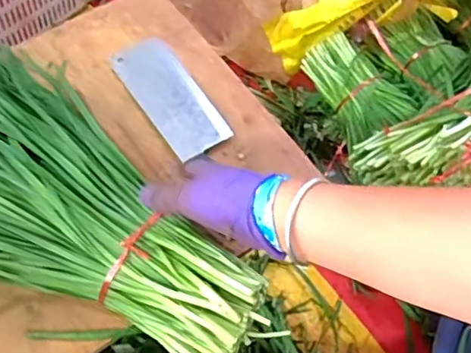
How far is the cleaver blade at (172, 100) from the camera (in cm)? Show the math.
Edges: (130, 46), (208, 150)
True size ≈ 14.9 cm
Size in pixels = √((208 − 130)² + (150 − 46)²) = 130 px
Focal length ≈ 560 px
Depth = focal length × true size / size in pixels = 560 × 14.9 / 130 = 64.2 cm
